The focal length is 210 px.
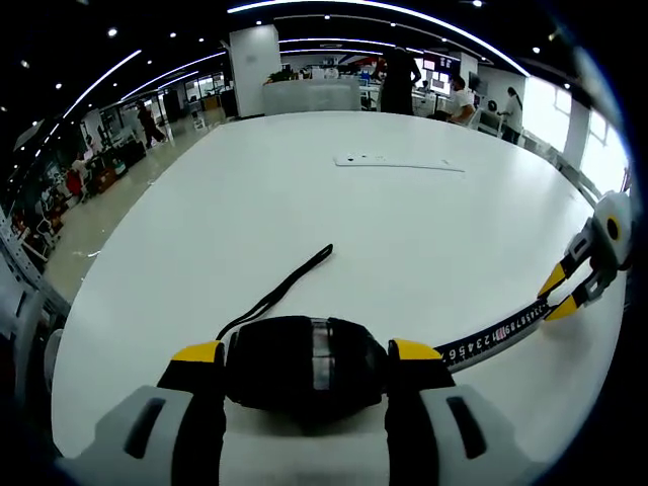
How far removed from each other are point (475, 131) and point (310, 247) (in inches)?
44.24

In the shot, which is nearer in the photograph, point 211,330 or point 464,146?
point 211,330

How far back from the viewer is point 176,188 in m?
0.408

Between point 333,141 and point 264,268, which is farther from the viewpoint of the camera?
point 333,141

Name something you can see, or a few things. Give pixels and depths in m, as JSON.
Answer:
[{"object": "case", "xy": [305, 378], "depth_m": 0.077}]

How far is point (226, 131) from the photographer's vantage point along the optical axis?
0.768 metres

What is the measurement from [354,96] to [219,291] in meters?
1.085

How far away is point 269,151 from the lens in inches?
19.10

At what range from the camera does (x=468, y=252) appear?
21.8 centimetres

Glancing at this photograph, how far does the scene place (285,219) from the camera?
286 mm

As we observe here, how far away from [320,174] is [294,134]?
0.315m

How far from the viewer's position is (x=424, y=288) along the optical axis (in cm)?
19.4

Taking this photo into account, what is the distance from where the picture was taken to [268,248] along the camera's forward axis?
0.249 m

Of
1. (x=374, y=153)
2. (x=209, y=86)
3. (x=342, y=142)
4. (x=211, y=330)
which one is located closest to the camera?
(x=211, y=330)

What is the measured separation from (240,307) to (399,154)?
44.9 centimetres

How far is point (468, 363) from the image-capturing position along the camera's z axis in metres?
0.131

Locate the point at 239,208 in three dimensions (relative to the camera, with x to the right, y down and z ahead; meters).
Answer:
(-0.111, -0.066, 0.316)

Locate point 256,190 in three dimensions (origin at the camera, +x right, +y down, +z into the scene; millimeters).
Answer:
(-93, -102, 347)
